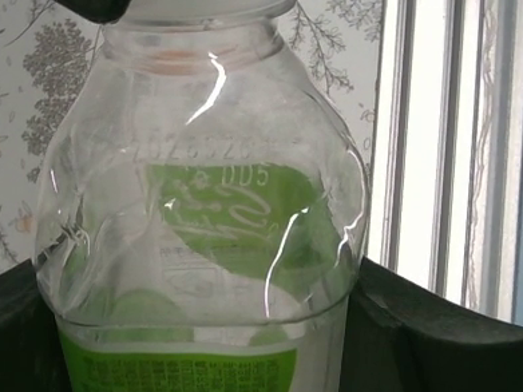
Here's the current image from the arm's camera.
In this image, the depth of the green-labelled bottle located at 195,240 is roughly 7.6cm.
